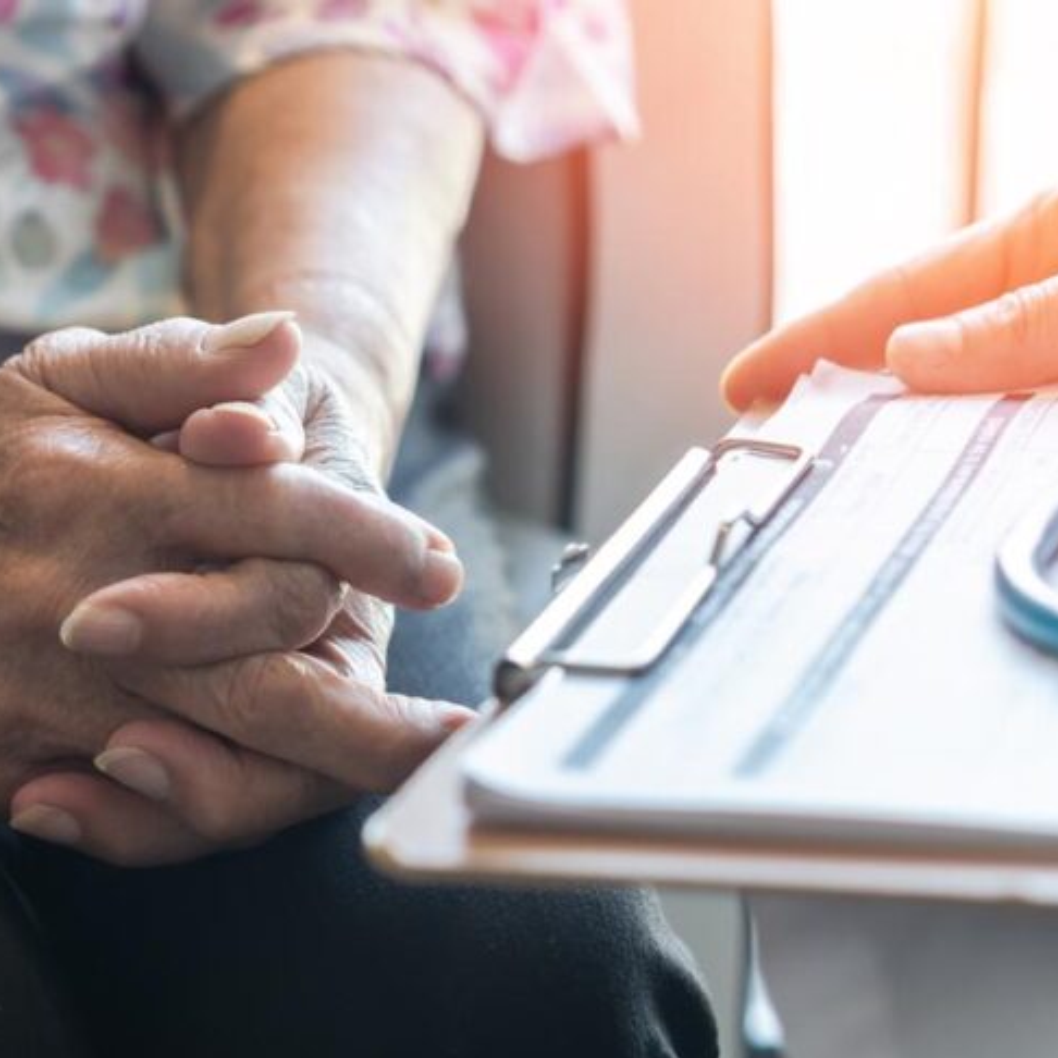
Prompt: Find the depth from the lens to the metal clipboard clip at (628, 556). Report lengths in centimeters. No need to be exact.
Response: 69

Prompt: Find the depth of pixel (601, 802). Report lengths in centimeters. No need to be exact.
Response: 61

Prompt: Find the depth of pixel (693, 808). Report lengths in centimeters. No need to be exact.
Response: 60

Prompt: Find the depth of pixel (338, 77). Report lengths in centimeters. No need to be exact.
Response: 100

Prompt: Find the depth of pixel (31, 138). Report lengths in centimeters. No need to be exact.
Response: 98

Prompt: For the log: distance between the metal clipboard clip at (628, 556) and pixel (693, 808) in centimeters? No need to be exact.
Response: 10

